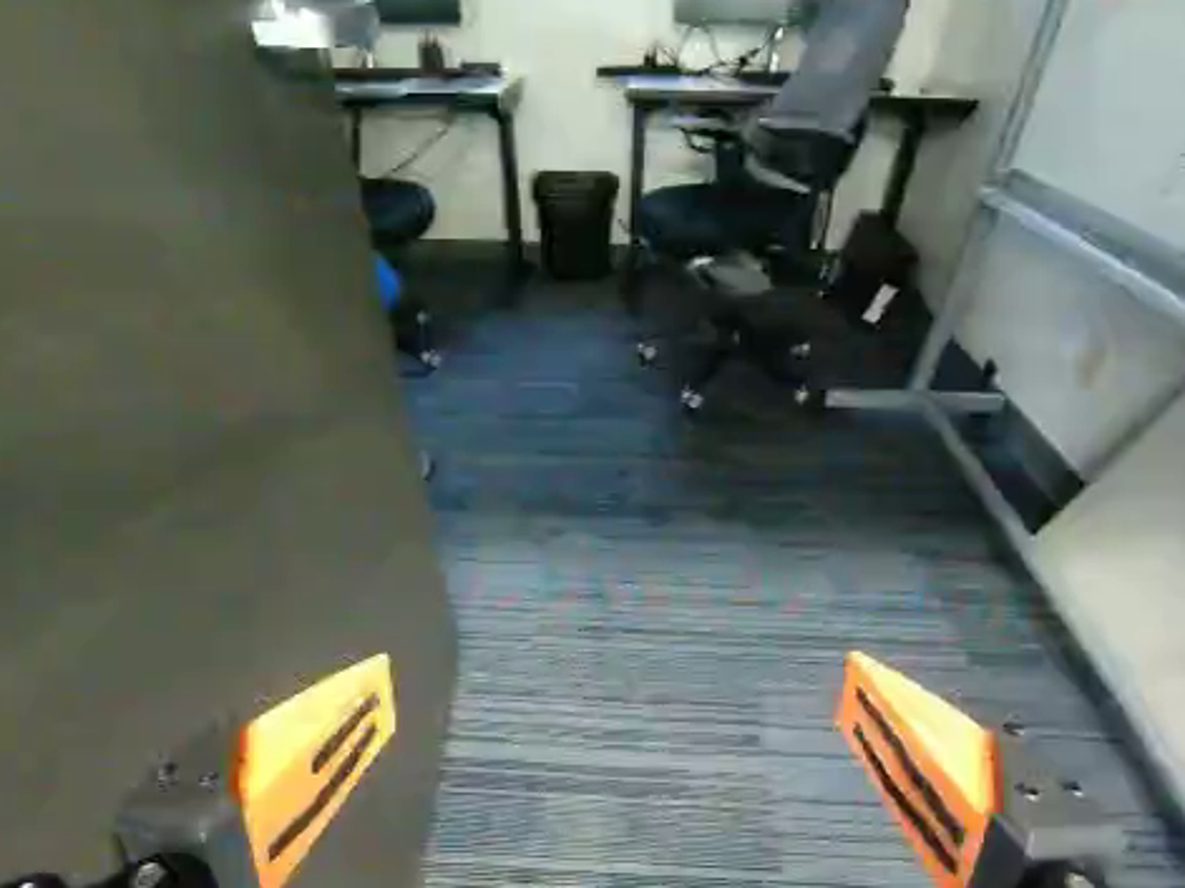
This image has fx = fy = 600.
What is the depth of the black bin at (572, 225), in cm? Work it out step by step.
Actual size ≈ 30.7 cm
Edges: (539, 225), (610, 225)
Size in the image = 610 − 539 = 71 px
Distance = focal length × actual size ÷ size in the image = 600 × 30.7 ÷ 71 = 259.4 cm
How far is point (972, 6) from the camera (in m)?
2.074
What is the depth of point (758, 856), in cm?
93.6
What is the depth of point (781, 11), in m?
2.164
